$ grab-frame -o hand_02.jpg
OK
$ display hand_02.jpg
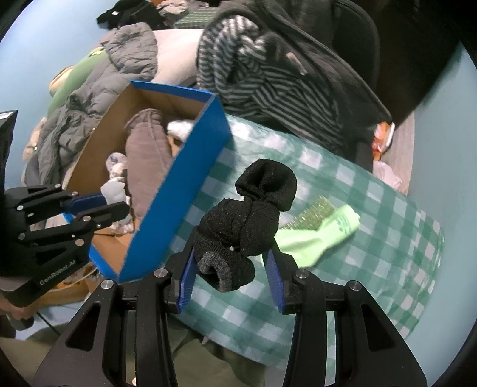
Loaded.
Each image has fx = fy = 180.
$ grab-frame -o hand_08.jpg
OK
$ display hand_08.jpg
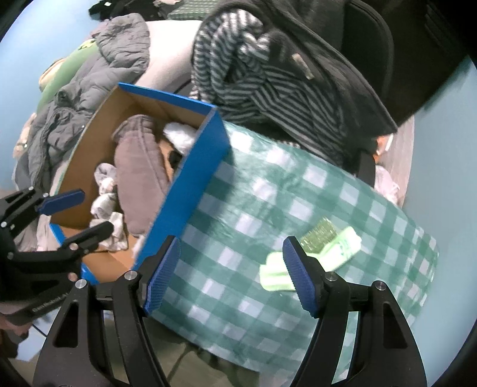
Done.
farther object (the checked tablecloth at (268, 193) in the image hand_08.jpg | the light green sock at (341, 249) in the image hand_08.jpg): The checked tablecloth.
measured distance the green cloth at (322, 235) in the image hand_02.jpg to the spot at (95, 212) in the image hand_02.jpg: 26 cm.
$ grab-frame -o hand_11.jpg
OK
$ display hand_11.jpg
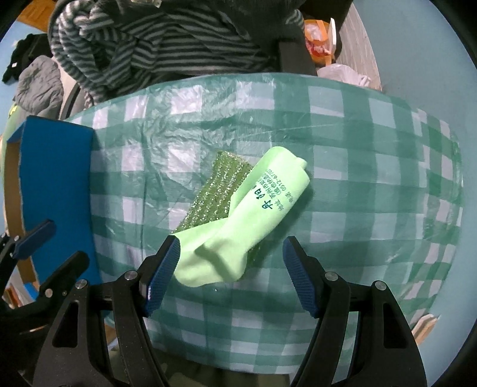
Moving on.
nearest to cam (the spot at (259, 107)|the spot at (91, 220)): The spot at (259, 107).
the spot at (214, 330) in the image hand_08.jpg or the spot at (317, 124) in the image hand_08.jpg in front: The spot at (214, 330) in the image hand_08.jpg.
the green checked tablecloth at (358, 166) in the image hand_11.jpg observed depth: 14 cm.
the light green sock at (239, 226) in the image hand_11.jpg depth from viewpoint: 13 cm.
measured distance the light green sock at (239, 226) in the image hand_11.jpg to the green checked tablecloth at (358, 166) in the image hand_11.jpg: 12 cm.
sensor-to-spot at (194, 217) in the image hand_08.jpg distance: 29 cm.
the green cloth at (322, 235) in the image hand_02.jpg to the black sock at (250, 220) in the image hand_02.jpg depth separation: 13 cm.
